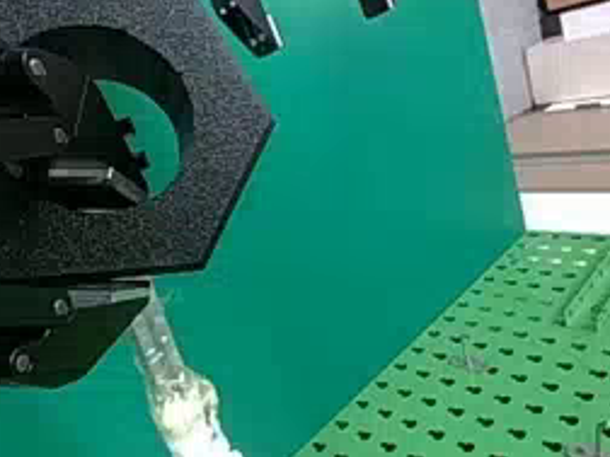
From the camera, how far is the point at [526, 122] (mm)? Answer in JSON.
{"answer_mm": 2404}
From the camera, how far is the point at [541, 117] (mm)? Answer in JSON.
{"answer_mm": 2409}
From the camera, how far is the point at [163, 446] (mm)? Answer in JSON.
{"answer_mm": 662}
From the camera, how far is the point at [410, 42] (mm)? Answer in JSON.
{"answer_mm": 928}
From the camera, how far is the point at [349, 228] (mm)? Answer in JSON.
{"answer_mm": 847}
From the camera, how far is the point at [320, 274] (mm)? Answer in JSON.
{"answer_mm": 811}
